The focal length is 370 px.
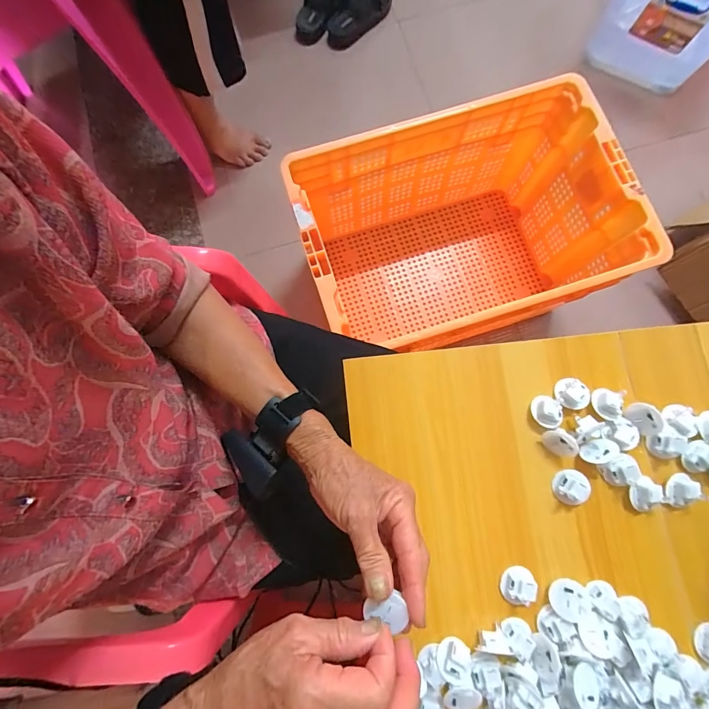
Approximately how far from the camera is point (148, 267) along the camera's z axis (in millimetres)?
290

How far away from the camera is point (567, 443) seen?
0.355m

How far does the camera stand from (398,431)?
0.388 meters

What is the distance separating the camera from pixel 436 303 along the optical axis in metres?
0.933

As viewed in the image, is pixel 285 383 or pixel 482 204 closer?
pixel 285 383

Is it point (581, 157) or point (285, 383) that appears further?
point (581, 157)

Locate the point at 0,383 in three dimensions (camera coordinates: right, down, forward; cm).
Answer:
(-19.1, 1.6, 19.9)

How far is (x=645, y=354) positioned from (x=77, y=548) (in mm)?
548

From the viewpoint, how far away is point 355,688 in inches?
8.63

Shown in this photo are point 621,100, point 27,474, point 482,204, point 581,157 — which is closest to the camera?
point 27,474

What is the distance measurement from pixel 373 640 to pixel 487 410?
0.221m

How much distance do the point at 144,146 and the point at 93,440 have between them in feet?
3.684

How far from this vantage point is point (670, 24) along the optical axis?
0.865 m

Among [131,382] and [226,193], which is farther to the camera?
[226,193]

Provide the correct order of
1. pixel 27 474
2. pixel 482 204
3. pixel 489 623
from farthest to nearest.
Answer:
pixel 482 204 > pixel 489 623 > pixel 27 474

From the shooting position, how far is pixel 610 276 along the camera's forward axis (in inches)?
23.80

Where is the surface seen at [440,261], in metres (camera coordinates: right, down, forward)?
(0.221, -0.240, 0.949)

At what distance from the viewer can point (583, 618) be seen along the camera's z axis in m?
0.327

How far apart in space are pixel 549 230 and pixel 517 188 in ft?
0.517

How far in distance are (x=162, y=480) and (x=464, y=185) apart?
0.914 meters

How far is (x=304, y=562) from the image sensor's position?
498 mm

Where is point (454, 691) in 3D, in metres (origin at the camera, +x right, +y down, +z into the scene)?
(0.087, 0.293, 0.320)

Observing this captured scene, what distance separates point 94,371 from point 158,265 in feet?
0.309
